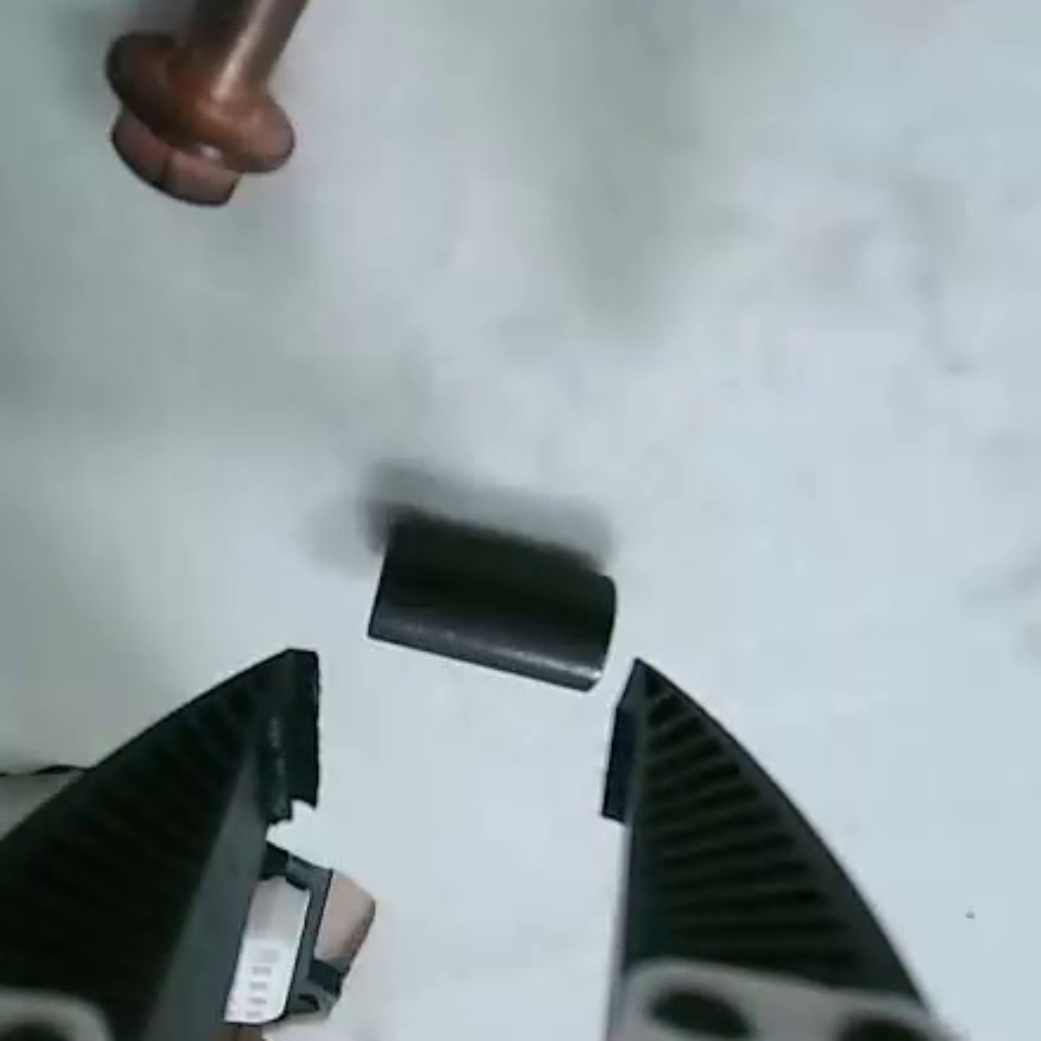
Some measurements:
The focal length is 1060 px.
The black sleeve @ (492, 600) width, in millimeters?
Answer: 20mm
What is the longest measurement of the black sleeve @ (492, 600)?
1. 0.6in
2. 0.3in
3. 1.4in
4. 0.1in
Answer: 3
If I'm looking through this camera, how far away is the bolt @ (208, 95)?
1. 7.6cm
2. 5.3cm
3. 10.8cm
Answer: 3
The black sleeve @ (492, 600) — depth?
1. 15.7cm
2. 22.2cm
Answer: 1
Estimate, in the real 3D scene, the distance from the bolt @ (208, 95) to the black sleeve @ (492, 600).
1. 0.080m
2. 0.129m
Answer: 1
